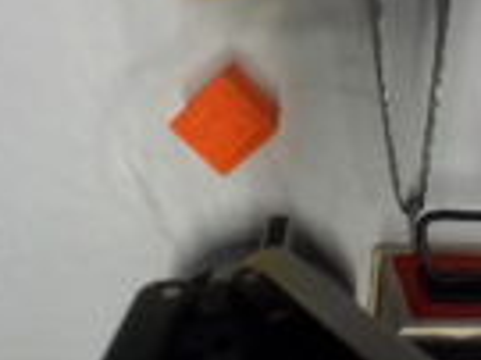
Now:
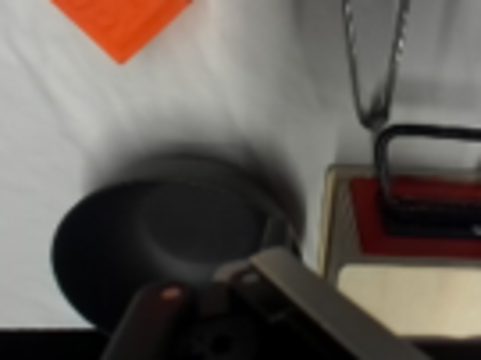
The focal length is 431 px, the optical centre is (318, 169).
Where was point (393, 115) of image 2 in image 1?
[428, 203]
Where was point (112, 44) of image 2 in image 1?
[218, 162]
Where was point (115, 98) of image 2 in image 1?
[204, 198]
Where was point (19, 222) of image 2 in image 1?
[113, 305]
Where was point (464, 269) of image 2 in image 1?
out of view
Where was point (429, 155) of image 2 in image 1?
[458, 233]
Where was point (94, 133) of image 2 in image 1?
[184, 227]
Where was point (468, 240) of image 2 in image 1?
out of view
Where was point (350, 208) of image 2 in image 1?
[398, 281]
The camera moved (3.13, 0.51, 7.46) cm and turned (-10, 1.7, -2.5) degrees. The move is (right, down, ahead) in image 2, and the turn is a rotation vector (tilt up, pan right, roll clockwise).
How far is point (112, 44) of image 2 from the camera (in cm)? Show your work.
Match in image 1: (218, 162)
Lens distortion: small
Corrected for the turn = (218, 162) rotated by (10, -1.7, 2.5) degrees = (204, 81)
Disparity in x = 204 − 112 = 92 px
Pixels from centre = 204 − 318 = -114 px
Depth = (focal length × move right − pixels from centre × move ahead) / disparity = (431 × 3.13 − (-114) × 7.46) / 92 = (1349.03 − (-850.44)) / 92 = 2199.47 / 92 = 23.9 cm
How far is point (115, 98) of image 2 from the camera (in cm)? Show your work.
Match in image 1: (204, 198)
Lens distortion: small
Corrected for the turn = (204, 198) rotated by (10, -1.7, 2.5) degrees = (190, 117)
Disparity in x = 190 − 115 = 75 px
Pixels from centre = 190 − 318 = -128 px
Depth = (focal length × move right − pixels from centre × move ahead) / disparity = (431 × 3.13 − (-128) × 7.46) / 75 = (1349.03 − (-954.88)) / 75 = 2303.91 / 75 = 30.7 cm
